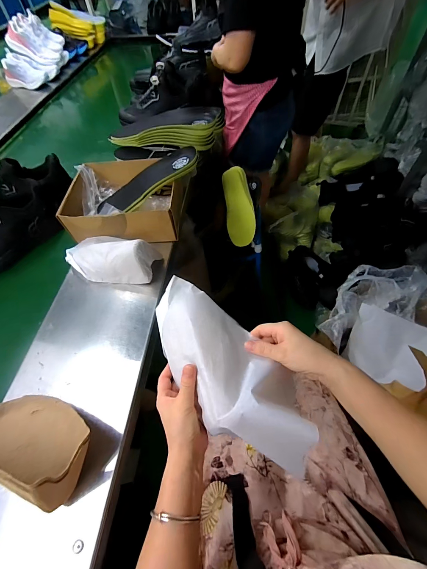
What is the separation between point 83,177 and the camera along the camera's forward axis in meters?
0.664

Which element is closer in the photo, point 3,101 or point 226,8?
point 226,8

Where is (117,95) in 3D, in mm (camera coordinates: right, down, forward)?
(-669, -1315, 1789)

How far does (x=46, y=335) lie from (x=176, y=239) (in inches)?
13.50

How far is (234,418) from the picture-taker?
311mm

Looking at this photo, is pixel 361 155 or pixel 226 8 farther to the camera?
pixel 361 155

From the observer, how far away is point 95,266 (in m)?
0.565

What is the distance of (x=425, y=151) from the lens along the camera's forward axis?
109.0 cm

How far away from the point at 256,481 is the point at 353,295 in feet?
1.997

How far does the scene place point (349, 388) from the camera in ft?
1.053

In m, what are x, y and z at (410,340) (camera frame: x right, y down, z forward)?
(0.610, 0.174, 0.794)

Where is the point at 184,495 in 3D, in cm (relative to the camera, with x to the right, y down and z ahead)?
(-3.5, 25.7, 31.3)

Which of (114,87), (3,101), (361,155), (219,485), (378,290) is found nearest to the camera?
(219,485)

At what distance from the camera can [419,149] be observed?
116.8 centimetres

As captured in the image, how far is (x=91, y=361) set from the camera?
0.488 meters

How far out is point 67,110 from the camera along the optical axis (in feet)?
4.382

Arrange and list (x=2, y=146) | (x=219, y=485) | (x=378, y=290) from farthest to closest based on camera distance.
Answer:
(x=2, y=146), (x=378, y=290), (x=219, y=485)

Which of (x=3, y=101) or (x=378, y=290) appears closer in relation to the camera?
(x=378, y=290)

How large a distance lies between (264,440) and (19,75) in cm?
173.8

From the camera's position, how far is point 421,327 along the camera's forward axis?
803 mm

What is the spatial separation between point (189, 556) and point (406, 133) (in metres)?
1.488

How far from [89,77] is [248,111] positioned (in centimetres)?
122.0

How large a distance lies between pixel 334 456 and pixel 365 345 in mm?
397
